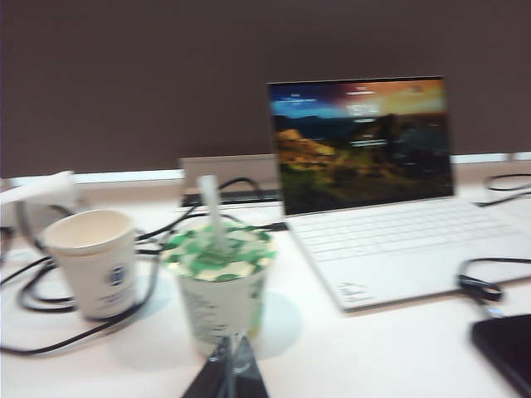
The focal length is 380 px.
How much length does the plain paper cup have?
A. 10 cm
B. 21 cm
A
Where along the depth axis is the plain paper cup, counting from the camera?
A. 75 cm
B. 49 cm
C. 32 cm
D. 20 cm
C
